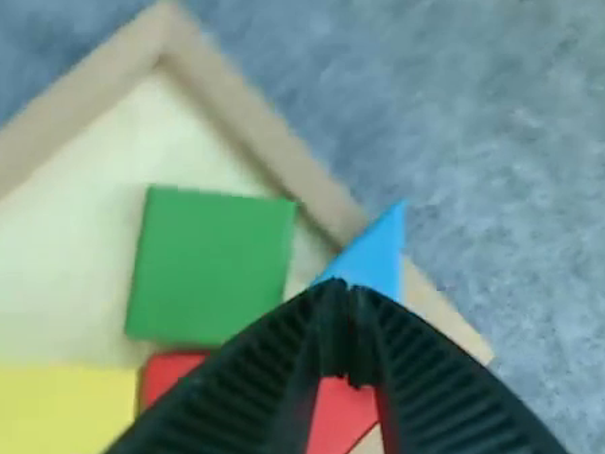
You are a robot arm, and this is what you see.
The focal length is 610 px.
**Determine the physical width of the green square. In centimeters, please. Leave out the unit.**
3.4

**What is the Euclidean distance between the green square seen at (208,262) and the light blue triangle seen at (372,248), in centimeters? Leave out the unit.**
3.9

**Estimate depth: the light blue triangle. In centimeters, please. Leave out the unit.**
14.0

